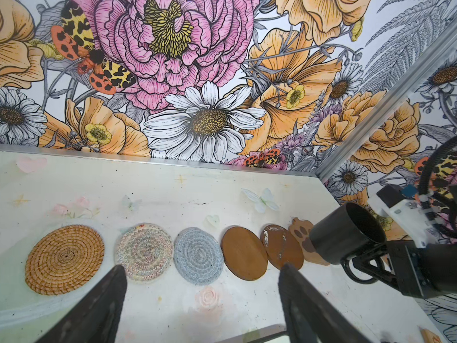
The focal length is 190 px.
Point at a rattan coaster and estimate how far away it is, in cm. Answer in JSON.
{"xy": [66, 256], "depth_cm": 32.1}
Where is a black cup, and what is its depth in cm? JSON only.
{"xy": [347, 233], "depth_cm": 34.9}
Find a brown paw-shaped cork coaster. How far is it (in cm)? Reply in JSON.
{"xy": [282, 247], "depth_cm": 46.9}
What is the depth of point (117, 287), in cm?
8.4
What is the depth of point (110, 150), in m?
0.536
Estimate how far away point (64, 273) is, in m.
0.303
